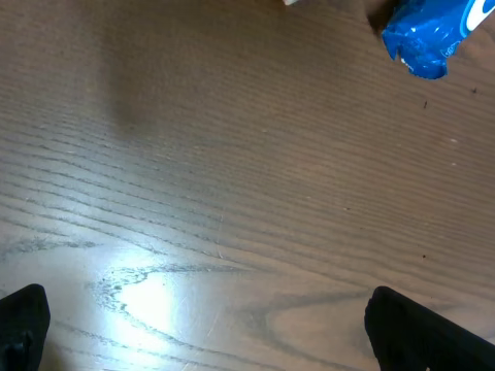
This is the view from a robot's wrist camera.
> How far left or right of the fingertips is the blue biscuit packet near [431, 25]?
Right by 126 millimeters.
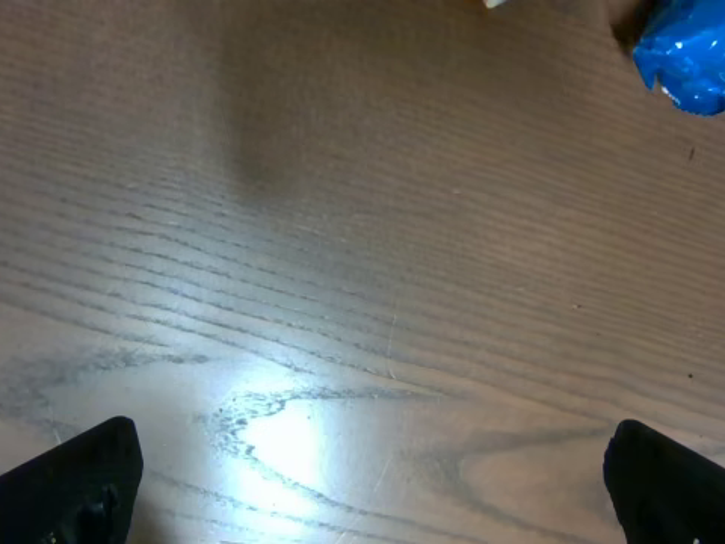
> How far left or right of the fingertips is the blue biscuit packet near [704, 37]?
Right by 127 millimeters.
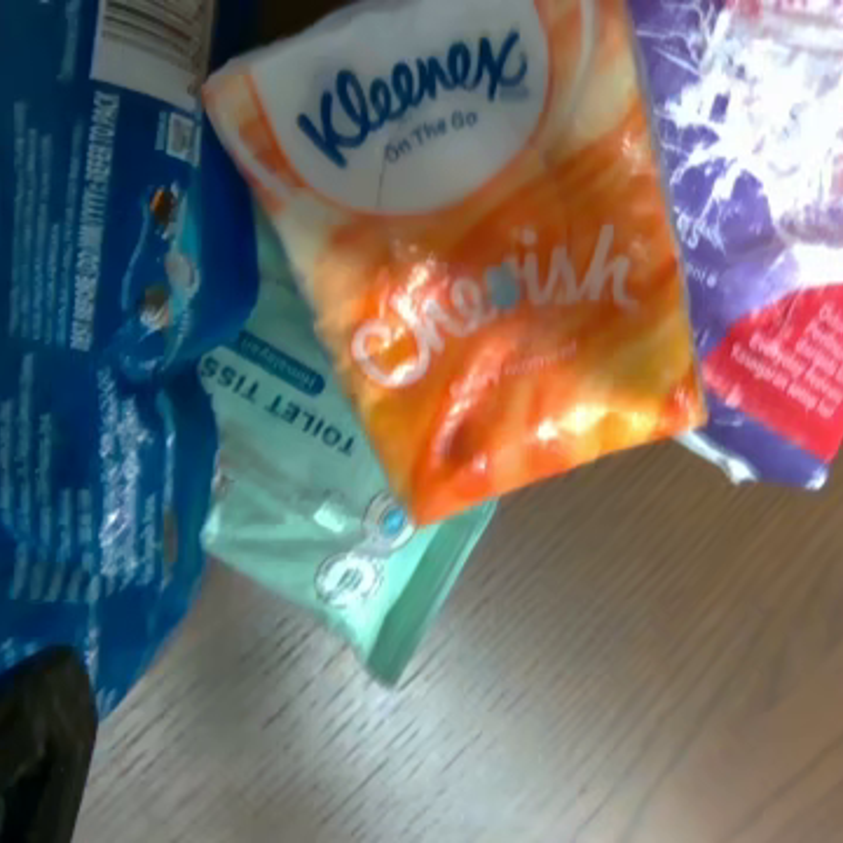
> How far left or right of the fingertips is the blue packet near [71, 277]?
Left by 59 millimeters.
